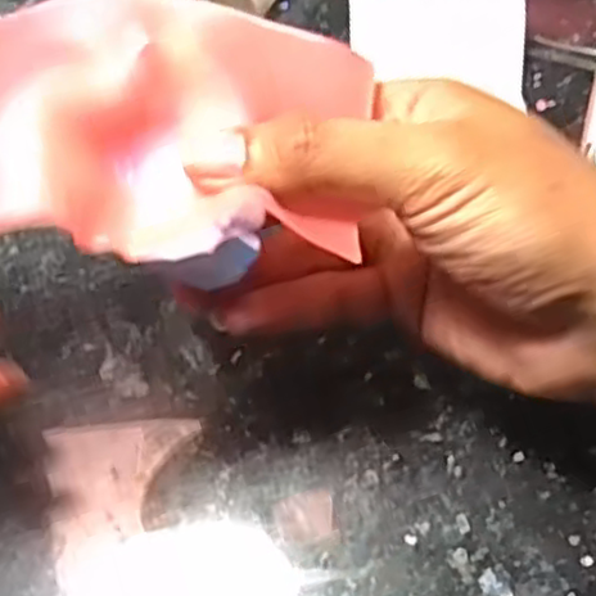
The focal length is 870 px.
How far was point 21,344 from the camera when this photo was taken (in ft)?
1.014

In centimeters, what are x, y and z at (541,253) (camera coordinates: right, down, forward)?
(6.0, -1.1, 21.2)

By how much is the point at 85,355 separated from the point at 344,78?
13.3cm

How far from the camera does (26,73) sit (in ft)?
0.716

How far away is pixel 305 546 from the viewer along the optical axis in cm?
26.6

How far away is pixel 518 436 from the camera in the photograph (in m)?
0.291

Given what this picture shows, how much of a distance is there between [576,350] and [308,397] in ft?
0.329

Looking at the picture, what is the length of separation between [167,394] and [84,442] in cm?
3.2

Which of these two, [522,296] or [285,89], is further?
[285,89]

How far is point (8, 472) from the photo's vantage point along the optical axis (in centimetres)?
28.2

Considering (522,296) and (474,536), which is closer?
(522,296)

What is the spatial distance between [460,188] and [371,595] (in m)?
0.125

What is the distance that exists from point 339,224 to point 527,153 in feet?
0.166

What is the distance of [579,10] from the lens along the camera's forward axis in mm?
423

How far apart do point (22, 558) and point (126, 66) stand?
14.9 centimetres

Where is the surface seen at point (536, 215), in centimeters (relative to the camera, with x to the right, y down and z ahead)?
(5.8, -2.0, 21.2)

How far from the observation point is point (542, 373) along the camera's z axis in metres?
0.240

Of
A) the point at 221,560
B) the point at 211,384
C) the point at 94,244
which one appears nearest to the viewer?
the point at 94,244

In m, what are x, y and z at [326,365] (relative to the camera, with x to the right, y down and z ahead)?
(0.010, 0.024, 0.307)

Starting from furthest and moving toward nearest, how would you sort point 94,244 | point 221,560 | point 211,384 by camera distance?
point 211,384, point 221,560, point 94,244

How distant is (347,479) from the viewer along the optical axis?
279 mm

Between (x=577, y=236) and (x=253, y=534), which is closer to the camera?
(x=577, y=236)

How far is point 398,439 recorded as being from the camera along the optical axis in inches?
11.34
